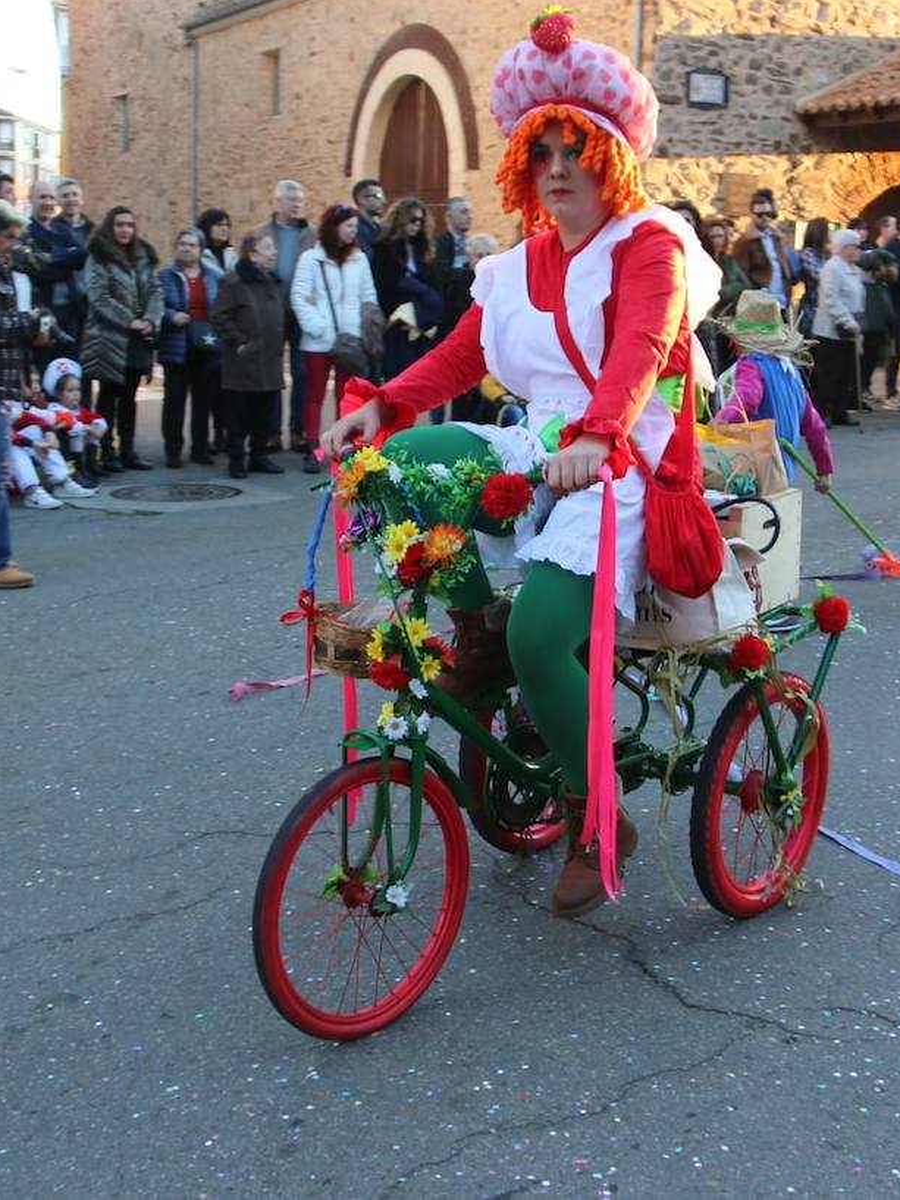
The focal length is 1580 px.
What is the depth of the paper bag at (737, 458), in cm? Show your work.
Edge pixels: (701, 460), (784, 460)
Real span ≈ 24.0 cm
Span in the image = 784 - 701 = 83 px
Distance = focal length · real span / span in the image = 1580 · 24.0 / 83 = 456.9 cm
